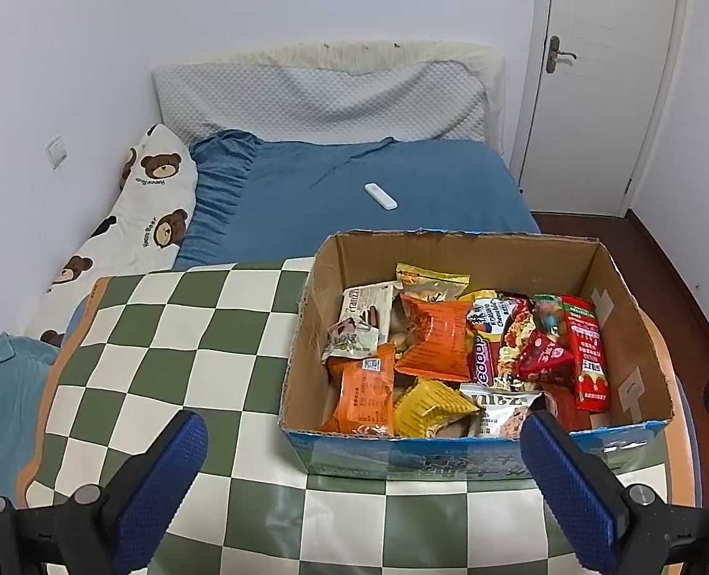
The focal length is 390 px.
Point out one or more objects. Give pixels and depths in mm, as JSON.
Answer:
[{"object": "green-and-white checkered mat", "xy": [209, 326], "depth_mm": 464}, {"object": "tall red packet", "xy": [587, 357], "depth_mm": 351}, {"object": "bear-print pillow", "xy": [134, 226], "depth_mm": 1103}, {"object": "open cardboard box", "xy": [634, 314], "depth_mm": 313}, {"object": "orange packet", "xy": [435, 336], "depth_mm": 363}, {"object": "small white remote", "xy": [381, 196], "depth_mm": 1275}]

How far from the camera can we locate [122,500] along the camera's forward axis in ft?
0.204

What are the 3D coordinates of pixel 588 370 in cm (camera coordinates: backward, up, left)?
(-34.3, -8.5, -24.5)

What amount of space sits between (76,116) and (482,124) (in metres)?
1.596

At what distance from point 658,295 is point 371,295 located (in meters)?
1.849

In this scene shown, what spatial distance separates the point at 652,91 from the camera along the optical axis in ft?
4.425

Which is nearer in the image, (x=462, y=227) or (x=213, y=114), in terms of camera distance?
(x=462, y=227)

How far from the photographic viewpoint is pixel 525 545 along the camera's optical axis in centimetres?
26.7

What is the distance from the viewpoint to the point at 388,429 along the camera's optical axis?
1.068ft

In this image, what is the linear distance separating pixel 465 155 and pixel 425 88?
0.329 m

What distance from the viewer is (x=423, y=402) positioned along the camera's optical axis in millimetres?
330

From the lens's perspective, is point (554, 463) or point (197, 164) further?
point (197, 164)

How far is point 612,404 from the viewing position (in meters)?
0.331

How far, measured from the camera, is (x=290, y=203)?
126.1cm

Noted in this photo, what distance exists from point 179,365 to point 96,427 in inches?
5.31

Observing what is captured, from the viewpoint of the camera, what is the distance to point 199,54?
4.384ft

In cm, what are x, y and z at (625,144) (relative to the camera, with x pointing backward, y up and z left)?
(-160.5, 79.1, -146.2)

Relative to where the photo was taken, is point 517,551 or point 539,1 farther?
point 539,1
